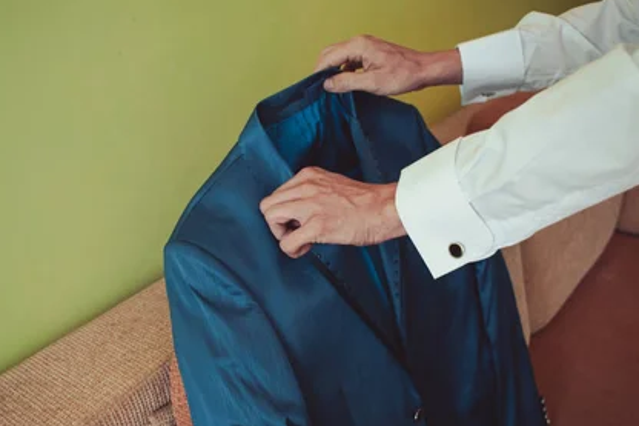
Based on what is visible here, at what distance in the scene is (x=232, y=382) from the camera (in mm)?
750

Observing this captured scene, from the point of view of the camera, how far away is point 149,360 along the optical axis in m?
0.88

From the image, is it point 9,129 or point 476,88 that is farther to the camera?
point 476,88

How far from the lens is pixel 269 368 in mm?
762

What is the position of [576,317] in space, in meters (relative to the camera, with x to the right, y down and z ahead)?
(0.67, 0.27, 1.61)

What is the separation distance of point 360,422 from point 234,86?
1.98 ft

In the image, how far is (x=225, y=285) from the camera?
0.75 meters

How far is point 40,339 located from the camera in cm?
93

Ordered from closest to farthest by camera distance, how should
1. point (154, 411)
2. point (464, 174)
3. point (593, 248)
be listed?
1. point (464, 174)
2. point (154, 411)
3. point (593, 248)

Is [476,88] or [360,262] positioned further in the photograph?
[476,88]

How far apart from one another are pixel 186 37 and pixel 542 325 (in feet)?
3.62

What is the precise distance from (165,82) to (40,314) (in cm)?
40

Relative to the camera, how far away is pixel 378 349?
0.92 metres

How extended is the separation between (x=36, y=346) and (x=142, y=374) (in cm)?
19

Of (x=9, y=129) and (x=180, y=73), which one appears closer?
(x=9, y=129)

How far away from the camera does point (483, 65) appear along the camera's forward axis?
1101 mm

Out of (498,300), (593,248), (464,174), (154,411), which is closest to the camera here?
(464,174)

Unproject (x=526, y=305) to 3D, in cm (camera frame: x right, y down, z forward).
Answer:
(47, 21, 142)

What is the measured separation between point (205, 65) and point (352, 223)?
445 mm

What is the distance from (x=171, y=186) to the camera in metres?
1.05

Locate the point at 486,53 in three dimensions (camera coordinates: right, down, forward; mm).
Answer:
(289, -276, 1097)

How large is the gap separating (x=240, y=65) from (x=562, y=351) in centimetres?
103

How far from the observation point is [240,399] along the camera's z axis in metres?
0.75
